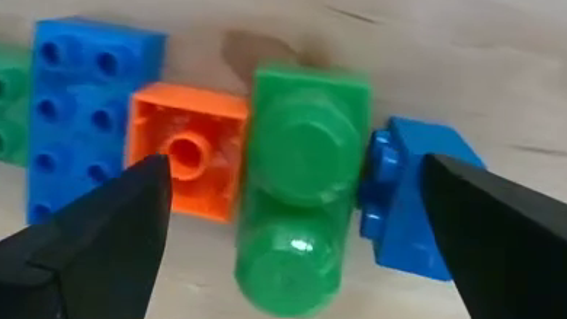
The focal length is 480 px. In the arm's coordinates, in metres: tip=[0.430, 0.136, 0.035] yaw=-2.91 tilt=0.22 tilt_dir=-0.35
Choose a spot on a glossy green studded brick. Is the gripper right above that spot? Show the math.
Glossy green studded brick: at (303, 185)
Going straight down, the gripper lands at: (305, 161)
Offset right in the picture ≈ 0.000 m
Offset up in the picture ≈ -0.006 m
Picture right, in the arm's axes = (cos(yaw), sin(yaw)) = (cos(-2.91), sin(-2.91)) = (-0.973, -0.230)
Picture up, in the arm's axes = (-sin(yaw), cos(yaw)) = (0.230, -0.973)
Move = offset right × picture right + offset up × picture up = 0.000 × (-0.973, -0.230) + (-0.006) × (0.230, -0.973) = (-0.001, 0.006) m
Target = tip + move = (0.430, 0.136) + (-0.001, 0.006) = (0.429, 0.142) m
Length of the move = √((-0.001)² + 0.006²) = 0.006 m
Lined up (within 0.02 m)? 0.006 < 0.02, so yes
